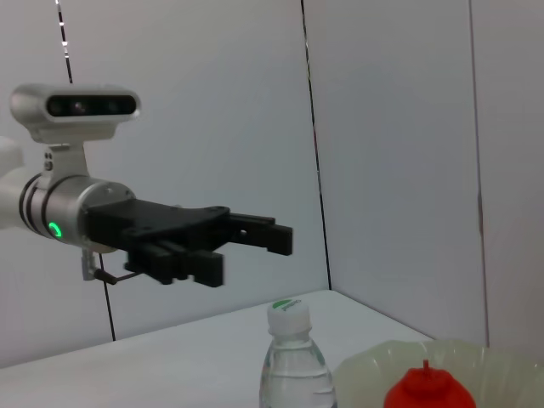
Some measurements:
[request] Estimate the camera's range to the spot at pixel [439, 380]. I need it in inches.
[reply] About 18.6 inches
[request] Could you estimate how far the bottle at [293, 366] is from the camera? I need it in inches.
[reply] About 15.0 inches
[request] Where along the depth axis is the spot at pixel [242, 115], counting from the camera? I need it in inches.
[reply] About 35.4 inches
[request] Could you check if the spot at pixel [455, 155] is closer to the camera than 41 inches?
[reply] Yes
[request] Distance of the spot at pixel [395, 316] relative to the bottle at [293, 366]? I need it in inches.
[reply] About 18.2 inches
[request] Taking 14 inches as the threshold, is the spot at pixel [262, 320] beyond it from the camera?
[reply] Yes
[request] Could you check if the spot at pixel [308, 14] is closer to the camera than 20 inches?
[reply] No
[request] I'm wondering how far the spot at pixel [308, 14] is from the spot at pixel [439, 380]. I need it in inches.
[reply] About 26.2 inches
